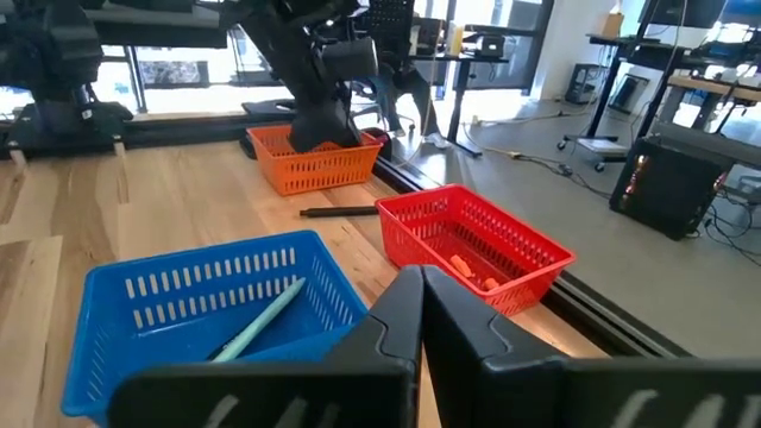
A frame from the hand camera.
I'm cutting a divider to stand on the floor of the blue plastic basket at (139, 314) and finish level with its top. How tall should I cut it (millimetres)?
roughly 54 millimetres
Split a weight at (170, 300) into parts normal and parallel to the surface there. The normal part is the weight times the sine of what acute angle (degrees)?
roughly 9°
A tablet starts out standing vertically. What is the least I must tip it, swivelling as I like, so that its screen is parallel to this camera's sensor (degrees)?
roughly 30°
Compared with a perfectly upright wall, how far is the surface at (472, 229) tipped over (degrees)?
roughly 10°
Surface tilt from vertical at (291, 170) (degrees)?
roughly 3°
